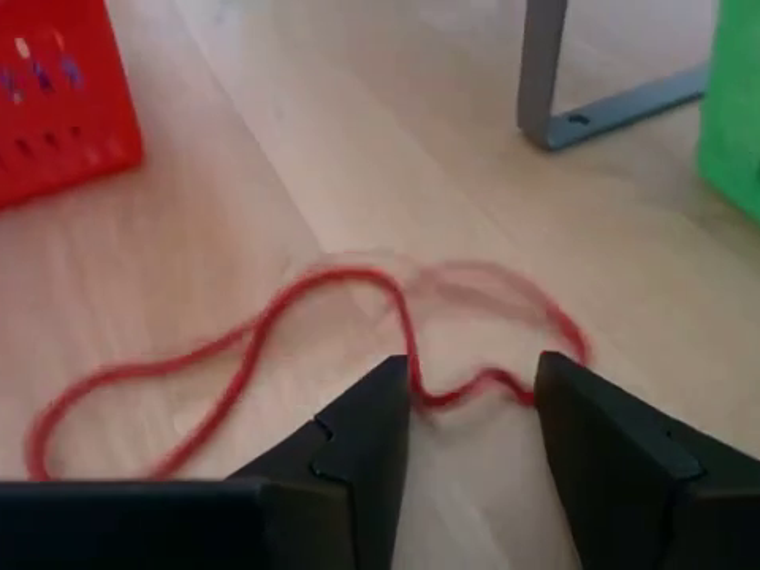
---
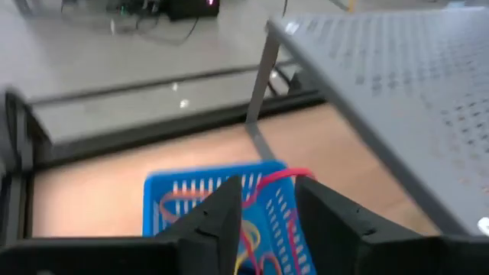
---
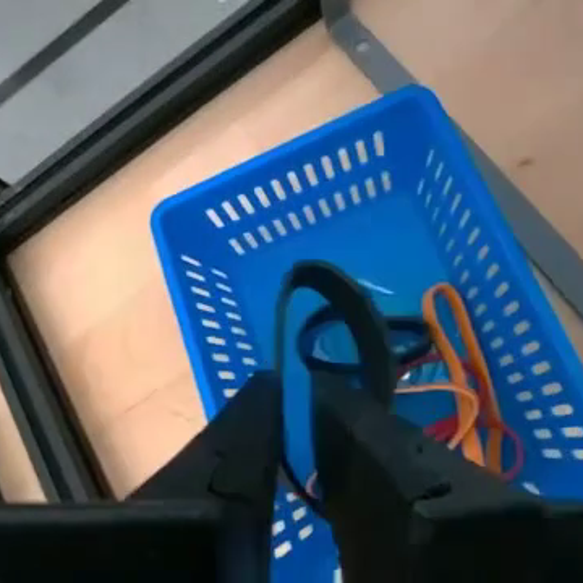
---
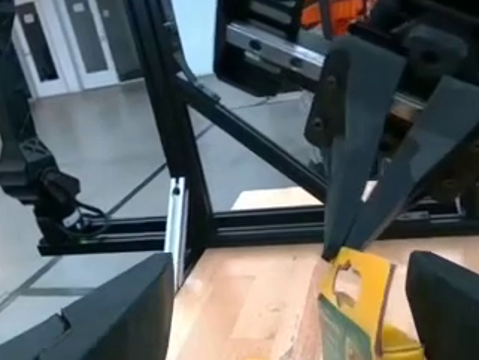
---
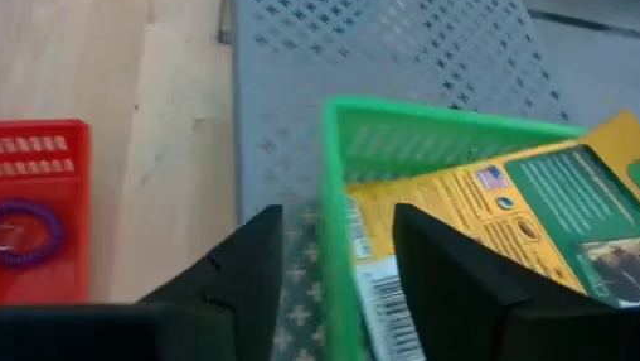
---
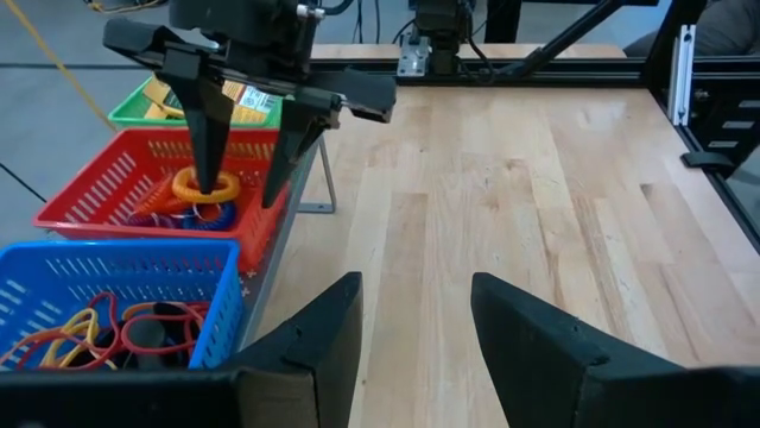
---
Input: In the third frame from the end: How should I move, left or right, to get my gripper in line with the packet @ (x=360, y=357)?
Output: right
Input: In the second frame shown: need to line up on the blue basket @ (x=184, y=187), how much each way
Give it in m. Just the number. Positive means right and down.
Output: -0.060, 0.048
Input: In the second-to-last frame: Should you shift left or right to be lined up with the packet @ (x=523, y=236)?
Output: right
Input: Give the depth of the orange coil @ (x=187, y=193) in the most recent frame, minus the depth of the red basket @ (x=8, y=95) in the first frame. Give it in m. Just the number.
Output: 0.175
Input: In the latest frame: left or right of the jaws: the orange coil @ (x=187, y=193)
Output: left
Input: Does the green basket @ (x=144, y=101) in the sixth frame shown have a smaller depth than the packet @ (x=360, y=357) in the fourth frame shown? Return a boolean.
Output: false
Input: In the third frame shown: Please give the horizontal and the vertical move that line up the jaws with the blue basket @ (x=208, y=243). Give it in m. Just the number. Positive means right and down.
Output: -0.026, -0.002
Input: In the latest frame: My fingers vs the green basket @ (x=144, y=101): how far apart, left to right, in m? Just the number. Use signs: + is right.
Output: -0.229
